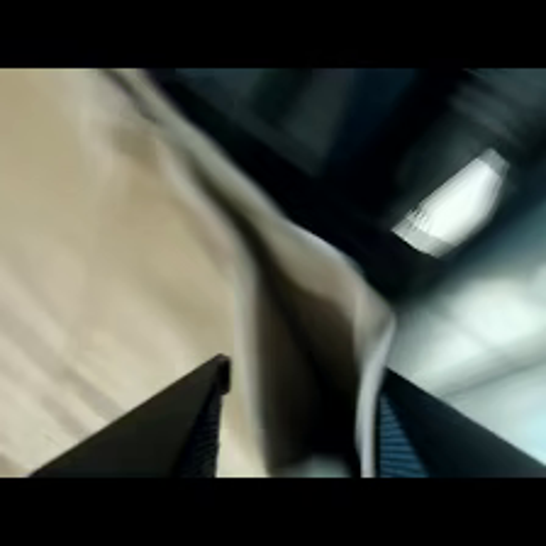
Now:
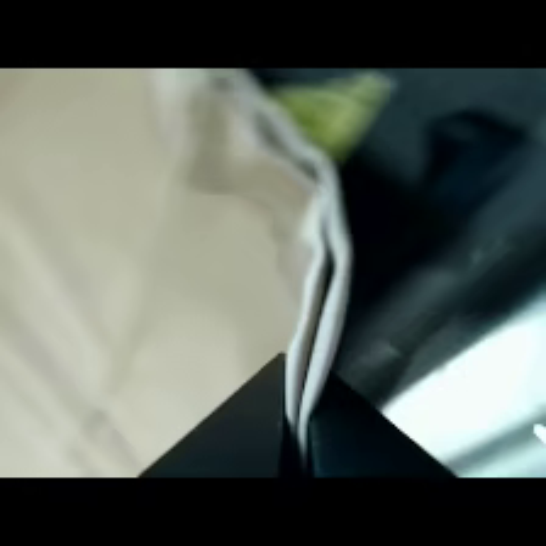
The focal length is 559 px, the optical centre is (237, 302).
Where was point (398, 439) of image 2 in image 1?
on the gripper
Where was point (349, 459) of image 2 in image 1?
on the gripper
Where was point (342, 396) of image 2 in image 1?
on the gripper
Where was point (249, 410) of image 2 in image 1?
on the gripper
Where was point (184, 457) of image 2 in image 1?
on the gripper
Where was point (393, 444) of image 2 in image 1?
on the gripper
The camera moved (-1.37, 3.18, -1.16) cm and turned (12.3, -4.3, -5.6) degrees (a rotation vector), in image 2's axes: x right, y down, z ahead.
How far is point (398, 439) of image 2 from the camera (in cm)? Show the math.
Match in image 1: it moves with the camera, so can't triangulate
Estimated depth ≈ 11.1 cm
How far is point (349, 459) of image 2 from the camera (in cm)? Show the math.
Match in image 1: it moves with the camera, so can't triangulate
Estimated depth ≈ 10.4 cm
